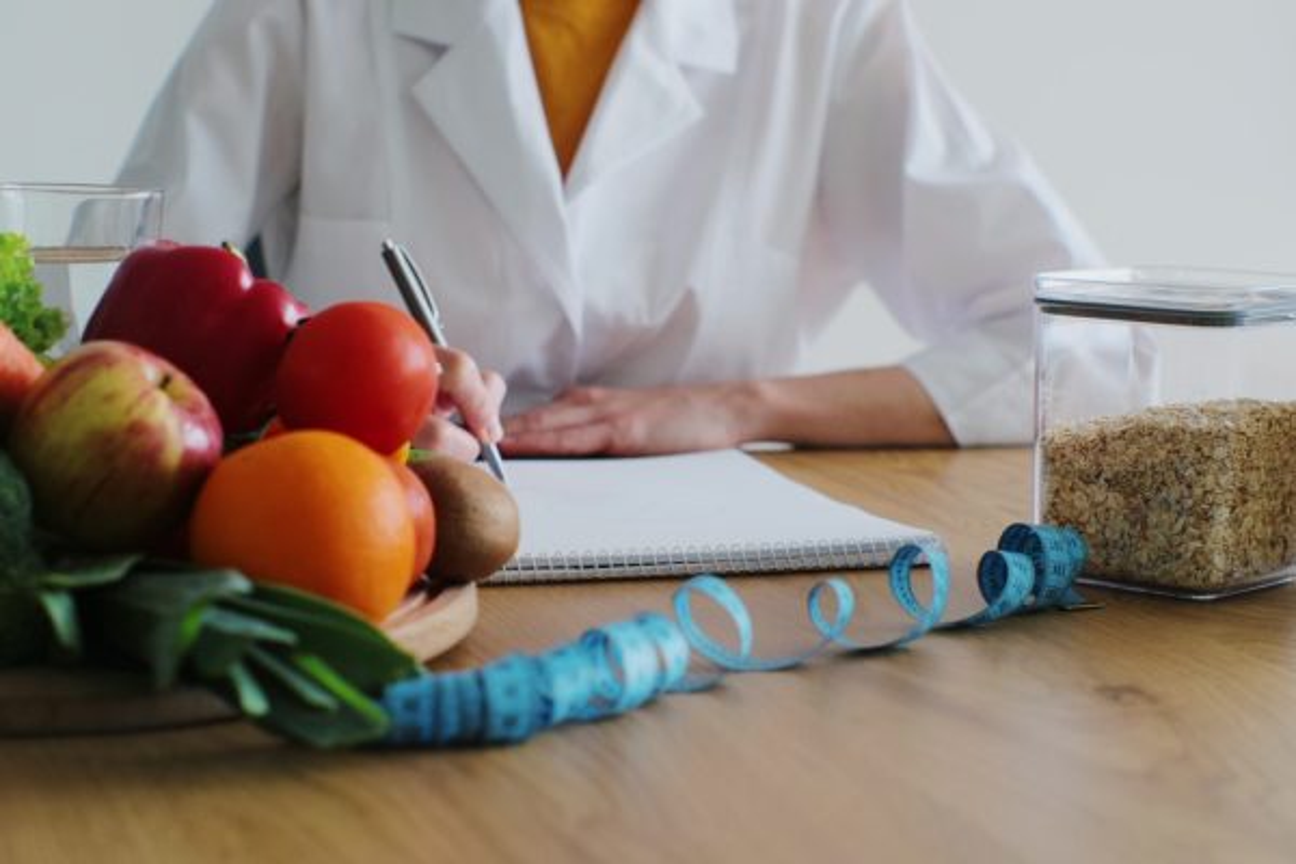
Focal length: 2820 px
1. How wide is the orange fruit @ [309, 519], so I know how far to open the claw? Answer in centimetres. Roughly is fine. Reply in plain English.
The orange fruit @ [309, 519] is approximately 8 cm in width.
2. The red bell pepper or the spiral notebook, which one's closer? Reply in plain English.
Comparing the spiral notebook and the red bell pepper, the smaller distance from the camera belongs to the red bell pepper.
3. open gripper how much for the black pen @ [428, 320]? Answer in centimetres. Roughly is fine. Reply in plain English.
The real-world width of the black pen @ [428, 320] is close to 1 cm.
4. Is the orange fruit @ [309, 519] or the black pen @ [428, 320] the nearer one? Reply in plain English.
Looking at the orange fruit @ [309, 519] and the black pen @ [428, 320], the camera sits closer to the orange fruit.
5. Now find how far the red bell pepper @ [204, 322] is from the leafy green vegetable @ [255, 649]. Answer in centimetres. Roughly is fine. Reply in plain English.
Straight-line distance, the leafy green vegetable @ [255, 649] to the red bell pepper @ [204, 322]: 23 cm.
